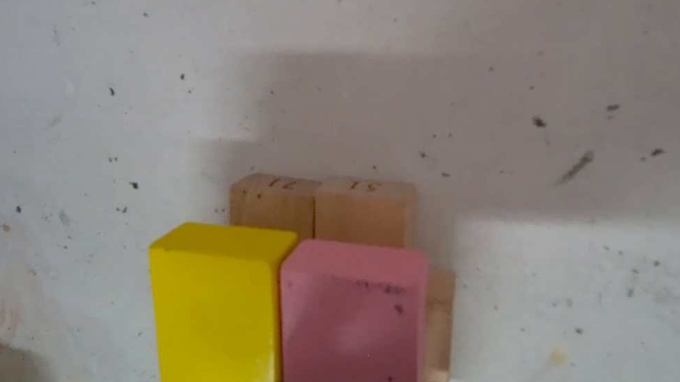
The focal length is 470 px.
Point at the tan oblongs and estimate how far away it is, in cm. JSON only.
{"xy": [321, 210], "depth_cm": 12.2}
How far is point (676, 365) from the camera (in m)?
0.121
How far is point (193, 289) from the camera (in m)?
0.100
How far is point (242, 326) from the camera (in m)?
0.098
